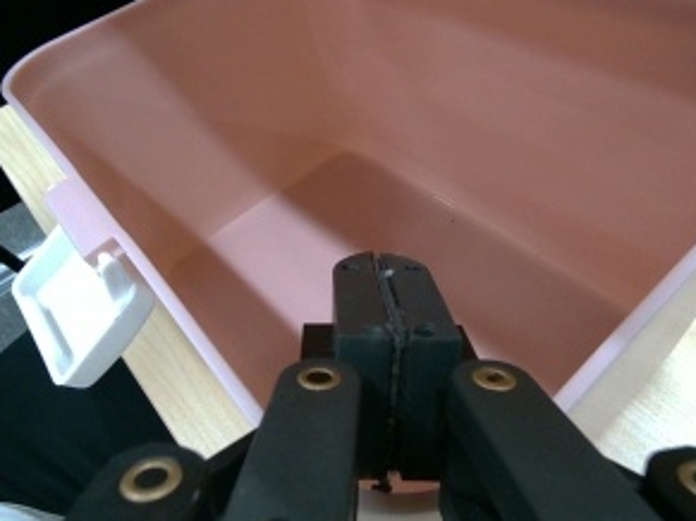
Query: Looking at this photo, what's the depth of the latch near (82, 304)?
Result: 13.6cm.
Query: What's the camera depth reading for the bare box near (424, 130)?
Result: 26.2cm, roughly.
Query: What depth does the camera see the point at (192, 154) at?
Result: Close to 25.7cm.
Query: checking depth order, the point at (503, 345) or the point at (63, 393) nearer the camera?
Result: The point at (503, 345) is nearer.
